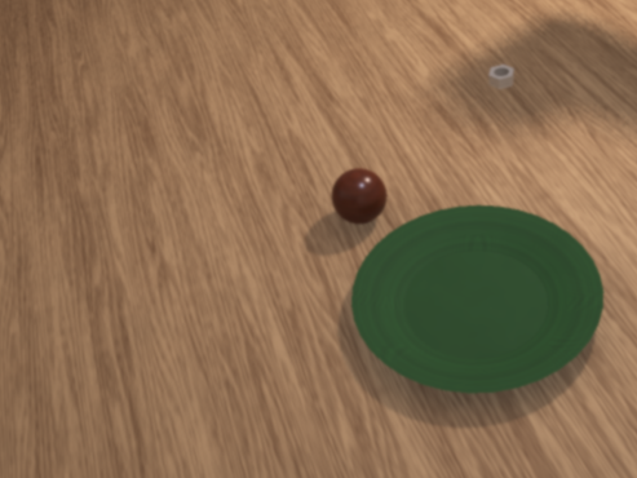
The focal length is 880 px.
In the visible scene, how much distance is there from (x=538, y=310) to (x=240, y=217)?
15.33 inches

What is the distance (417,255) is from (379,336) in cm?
12.8

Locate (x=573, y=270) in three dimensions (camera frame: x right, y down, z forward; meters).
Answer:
(0.271, 0.034, 0.927)

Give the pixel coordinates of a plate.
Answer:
(477, 299)

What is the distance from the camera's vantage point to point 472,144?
1128 mm

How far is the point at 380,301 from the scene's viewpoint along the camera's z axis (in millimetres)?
945

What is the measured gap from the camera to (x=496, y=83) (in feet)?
3.935

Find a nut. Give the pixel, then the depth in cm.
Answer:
(501, 76), 119.4 cm

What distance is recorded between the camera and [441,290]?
3.127 feet

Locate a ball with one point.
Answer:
[359,195]

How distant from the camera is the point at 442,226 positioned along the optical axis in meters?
1.005

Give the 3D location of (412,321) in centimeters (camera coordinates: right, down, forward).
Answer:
(10.0, 8.6, 92.9)

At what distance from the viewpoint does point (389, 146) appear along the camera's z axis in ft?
3.779

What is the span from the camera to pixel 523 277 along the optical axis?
946mm

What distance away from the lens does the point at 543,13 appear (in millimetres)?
1324
